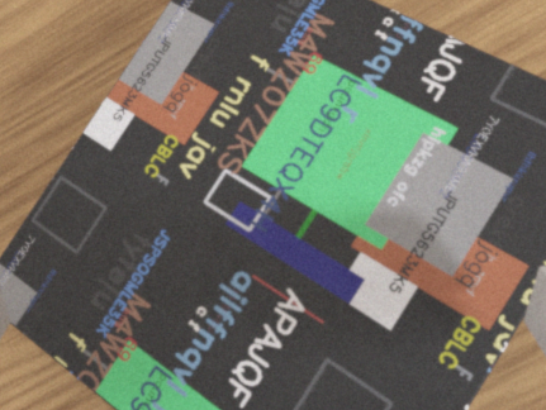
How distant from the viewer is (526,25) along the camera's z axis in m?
0.168

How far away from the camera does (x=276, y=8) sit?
153 mm

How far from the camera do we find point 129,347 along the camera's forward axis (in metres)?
0.141

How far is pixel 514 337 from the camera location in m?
0.150

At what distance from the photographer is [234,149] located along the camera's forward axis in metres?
0.146

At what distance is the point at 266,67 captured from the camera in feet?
0.491

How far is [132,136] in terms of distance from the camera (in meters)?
0.154

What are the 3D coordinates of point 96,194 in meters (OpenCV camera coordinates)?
(-0.049, -0.003, 0.152)

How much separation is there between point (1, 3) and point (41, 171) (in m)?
0.072

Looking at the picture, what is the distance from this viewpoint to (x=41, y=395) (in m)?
0.175

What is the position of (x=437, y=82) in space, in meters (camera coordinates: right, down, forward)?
(0.041, -0.030, 0.139)
